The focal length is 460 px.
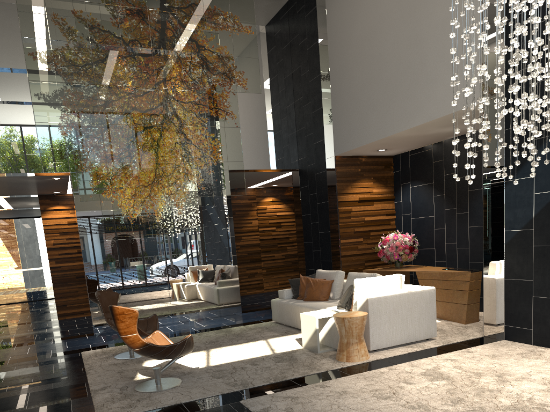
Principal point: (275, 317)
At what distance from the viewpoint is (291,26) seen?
29.4 ft

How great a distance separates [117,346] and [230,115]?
14.1ft

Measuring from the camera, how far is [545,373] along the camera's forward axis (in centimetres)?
425

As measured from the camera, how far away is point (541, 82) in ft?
15.5

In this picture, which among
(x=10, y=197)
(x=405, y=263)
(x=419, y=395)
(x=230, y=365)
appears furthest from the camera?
(x=10, y=197)

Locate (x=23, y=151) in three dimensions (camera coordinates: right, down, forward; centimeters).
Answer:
(-404, -266, 743)

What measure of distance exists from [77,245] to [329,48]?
22.1 ft

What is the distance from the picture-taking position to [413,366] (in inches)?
189

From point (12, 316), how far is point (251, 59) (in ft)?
29.0

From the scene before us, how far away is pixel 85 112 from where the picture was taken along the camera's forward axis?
22.7 ft

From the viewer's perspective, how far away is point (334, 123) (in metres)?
8.12

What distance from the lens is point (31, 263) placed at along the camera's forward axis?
618 inches

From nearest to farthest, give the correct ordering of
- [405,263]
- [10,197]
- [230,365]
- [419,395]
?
[419,395] → [230,365] → [405,263] → [10,197]

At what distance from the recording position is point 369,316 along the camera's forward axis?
5380mm

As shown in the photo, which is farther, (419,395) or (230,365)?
(230,365)

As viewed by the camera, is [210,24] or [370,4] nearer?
[370,4]

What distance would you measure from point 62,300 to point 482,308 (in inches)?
345

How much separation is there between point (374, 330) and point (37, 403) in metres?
3.70

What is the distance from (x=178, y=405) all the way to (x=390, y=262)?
202 inches

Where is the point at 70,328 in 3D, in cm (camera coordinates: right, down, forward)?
(-410, 22, 930)

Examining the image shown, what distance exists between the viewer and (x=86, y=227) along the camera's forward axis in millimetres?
7948

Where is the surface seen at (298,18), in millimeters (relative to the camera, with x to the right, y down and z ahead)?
(439, -5618, 8702)
